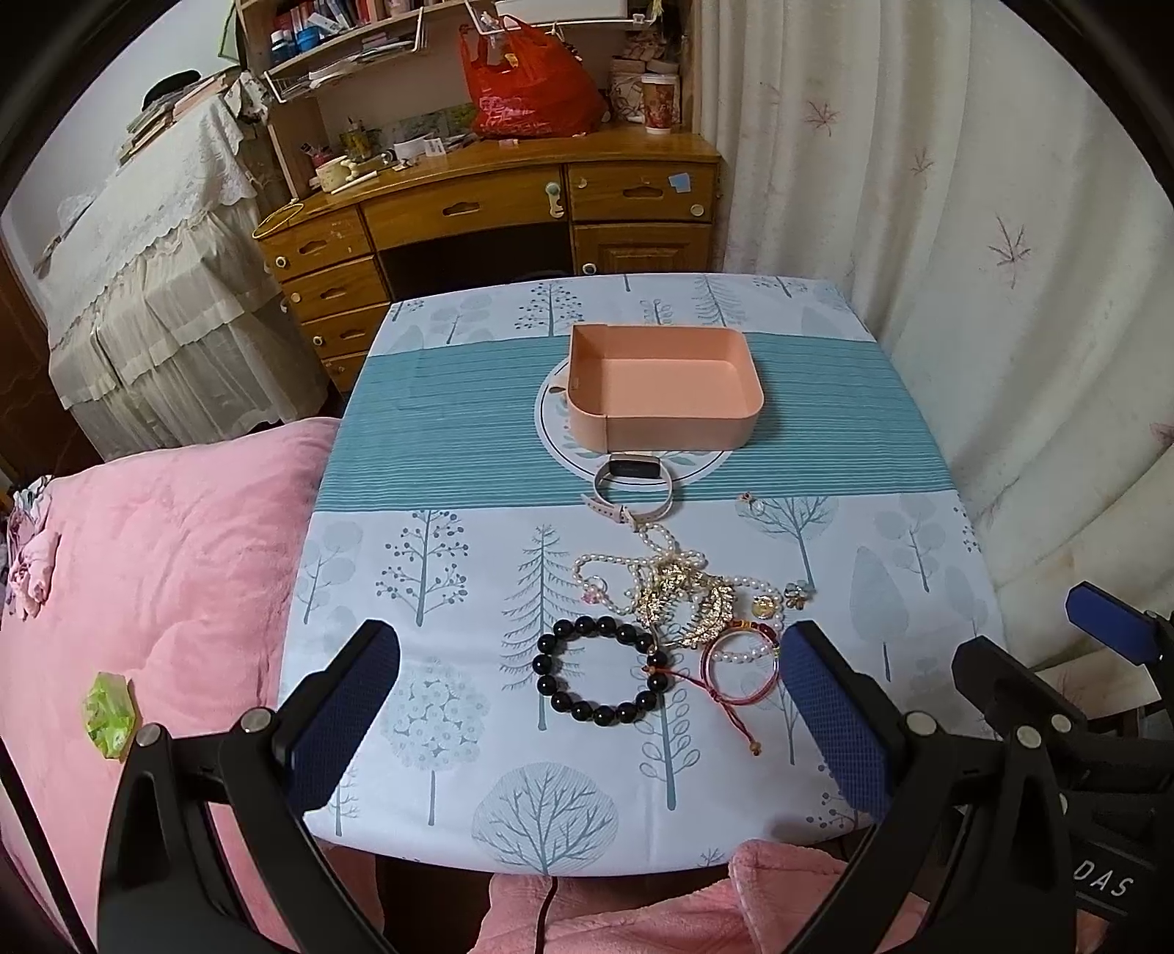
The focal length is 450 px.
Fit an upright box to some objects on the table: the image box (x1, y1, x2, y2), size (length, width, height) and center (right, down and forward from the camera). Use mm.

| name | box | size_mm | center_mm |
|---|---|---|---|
| gold bracelet | [633, 556, 735, 649] | [68, 63, 26] | [70, 89, 310] |
| pink rectangular box | [567, 324, 764, 453] | [185, 142, 47] | [74, -89, 418] |

